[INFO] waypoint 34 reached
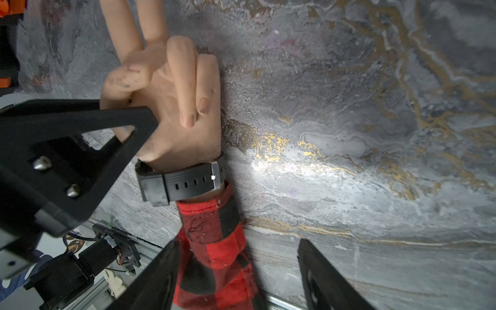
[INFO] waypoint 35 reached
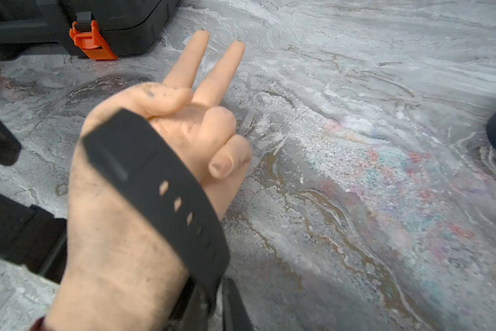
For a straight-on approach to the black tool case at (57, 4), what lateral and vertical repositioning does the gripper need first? Left: 0.193 m, then up: 0.129 m
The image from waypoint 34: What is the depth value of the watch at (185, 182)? 0.147 m
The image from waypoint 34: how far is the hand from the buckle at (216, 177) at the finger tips 0.071 m
